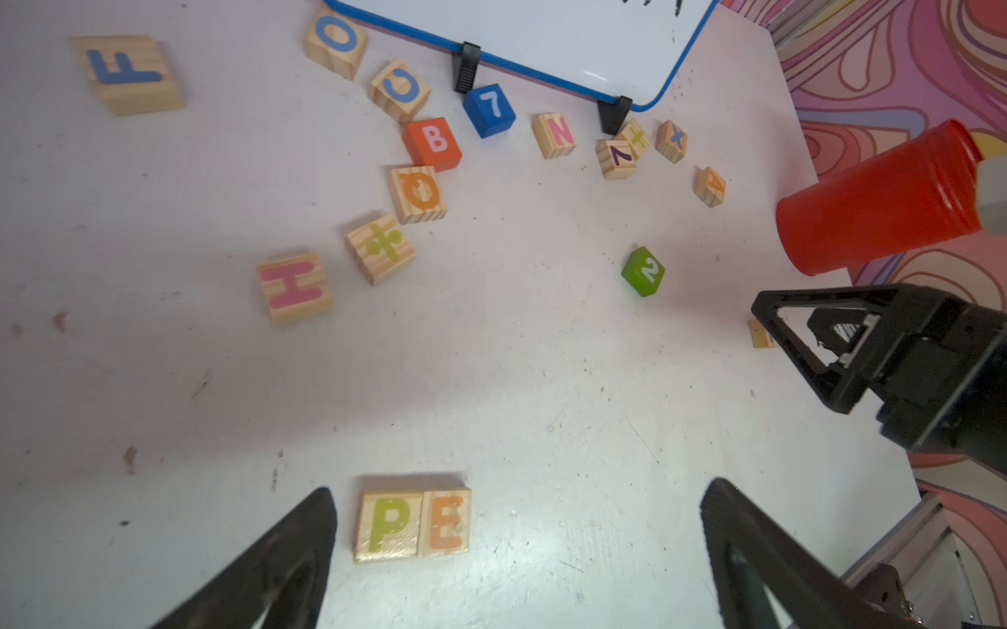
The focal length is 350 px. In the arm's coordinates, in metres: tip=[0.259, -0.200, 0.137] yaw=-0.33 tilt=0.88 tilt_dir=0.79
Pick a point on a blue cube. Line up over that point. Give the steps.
Blue cube: at (488, 108)
Where the gripper would land: (402, 464)
Offset right in the image ≈ 0.038 m
Offset up in the image ≈ 0.232 m
Image right, in the arm's axes = (cos(yaw), sin(yaw)) = (cos(-0.33), sin(-0.33)) = (0.946, -0.324)
Image up, in the arm's axes = (-sin(yaw), cos(yaw)) = (0.324, 0.946)
Move = offset right × image right + offset up × image up = 0.038 × (0.946, -0.324) + 0.232 × (0.324, 0.946) = (0.111, 0.207) m
Goal = tip + move = (0.259, -0.200) + (0.111, 0.207) = (0.370, 0.007) m
Length of the move = √(0.111² + 0.207²) = 0.235 m
Lined up already (within 0.02 m)? 0.235 ≥ 0.02, so no
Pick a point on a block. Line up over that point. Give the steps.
Block: at (295, 282)
Where the gripper would land: (402, 464)
Offset right in the image ≈ -0.066 m
Offset up in the image ≈ 0.086 m
Image right, in the arm's axes = (cos(yaw), sin(yaw)) = (cos(-0.33), sin(-0.33)) = (0.946, -0.324)
Image up, in the arm's axes = (-sin(yaw), cos(yaw)) = (0.324, 0.946)
Move = offset right × image right + offset up × image up = -0.066 × (0.946, -0.324) + 0.086 × (0.324, 0.946) = (-0.035, 0.103) m
Goal = tip + move = (0.259, -0.200) + (-0.035, 0.103) = (0.224, -0.097) m
Length of the move = √((-0.035)² + 0.103²) = 0.109 m
Lined up already (within 0.02 m)? 0.109 ≥ 0.02, so no
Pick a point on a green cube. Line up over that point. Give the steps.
Green cube: at (641, 271)
Where the gripper would land: (402, 464)
Offset right in the image ≈ 0.185 m
Offset up in the image ≈ 0.137 m
Image right, in the arm's axes = (cos(yaw), sin(yaw)) = (cos(-0.33), sin(-0.33)) = (0.946, -0.324)
Image up, in the arm's axes = (-sin(yaw), cos(yaw)) = (0.324, 0.946)
Move = offset right × image right + offset up × image up = 0.185 × (0.946, -0.324) + 0.137 × (0.324, 0.946) = (0.219, 0.070) m
Goal = tip + move = (0.259, -0.200) + (0.219, 0.070) = (0.478, -0.130) m
Length of the move = √(0.219² + 0.070²) = 0.230 m
Lined up already (within 0.02 m)? 0.230 ≥ 0.02, so no
